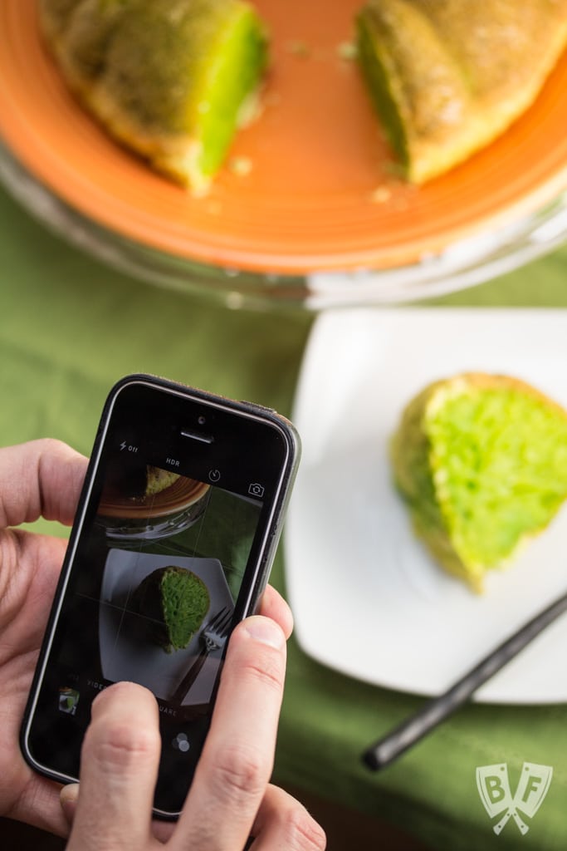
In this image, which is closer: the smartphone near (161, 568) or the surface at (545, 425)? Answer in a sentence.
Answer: Between the surface at (545, 425) and the smartphone near (161, 568), the nearer to the camera turns out to be the smartphone near (161, 568).
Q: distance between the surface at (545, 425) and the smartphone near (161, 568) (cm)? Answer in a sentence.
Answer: The real-world distance between the surface at (545, 425) and the smartphone near (161, 568) is approximately 16.8 centimetres.
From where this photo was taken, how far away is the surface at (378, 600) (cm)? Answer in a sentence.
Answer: Measured from the camera, the surface at (378, 600) is 49.0 centimetres away.
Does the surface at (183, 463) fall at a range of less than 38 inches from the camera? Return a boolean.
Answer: true
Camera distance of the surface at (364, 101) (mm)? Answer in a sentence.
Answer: The surface at (364, 101) lies at roughly 605 millimetres from the camera.
